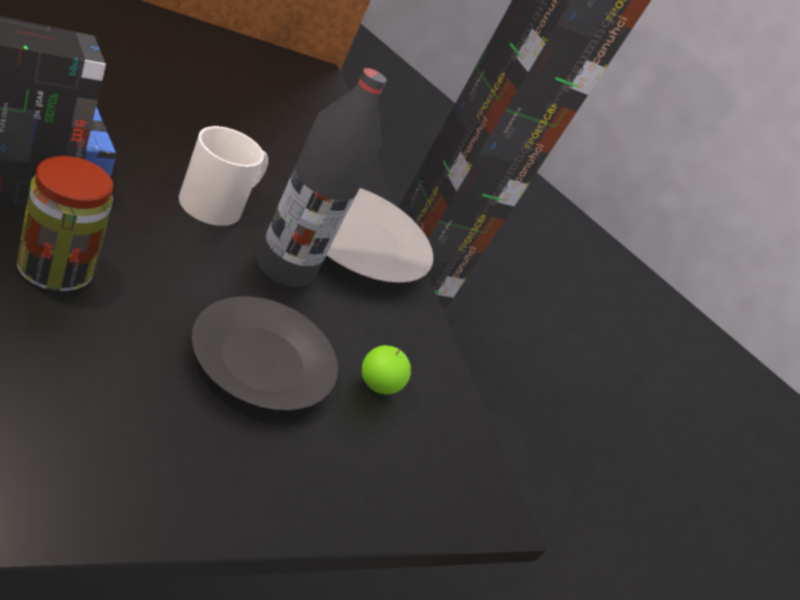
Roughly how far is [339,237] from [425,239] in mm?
161

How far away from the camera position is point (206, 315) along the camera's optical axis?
86.9 cm

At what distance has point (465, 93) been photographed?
2173 mm

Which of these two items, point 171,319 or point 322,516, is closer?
point 322,516

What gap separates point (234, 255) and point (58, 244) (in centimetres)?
27.0

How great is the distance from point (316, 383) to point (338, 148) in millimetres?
286

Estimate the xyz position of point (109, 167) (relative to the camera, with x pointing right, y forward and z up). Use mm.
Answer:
(-401, 998, 183)

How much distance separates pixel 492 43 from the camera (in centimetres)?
208.4

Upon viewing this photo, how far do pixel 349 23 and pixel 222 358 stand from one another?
1031 mm

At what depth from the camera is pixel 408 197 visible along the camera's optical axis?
239.3 cm

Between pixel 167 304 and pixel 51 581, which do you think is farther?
pixel 167 304

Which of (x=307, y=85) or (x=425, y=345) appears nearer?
(x=425, y=345)

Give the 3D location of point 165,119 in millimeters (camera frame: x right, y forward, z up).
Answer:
(-383, 1180, 295)

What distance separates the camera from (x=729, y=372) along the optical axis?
11.307 feet

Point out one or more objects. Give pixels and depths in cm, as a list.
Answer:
- plate [381, 241]: 119.4 cm
- bottle [324, 184]: 90.8 cm

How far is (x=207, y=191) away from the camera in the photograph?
999 mm

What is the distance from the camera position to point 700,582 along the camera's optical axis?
228.5cm

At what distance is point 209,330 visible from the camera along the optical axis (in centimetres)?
86.1
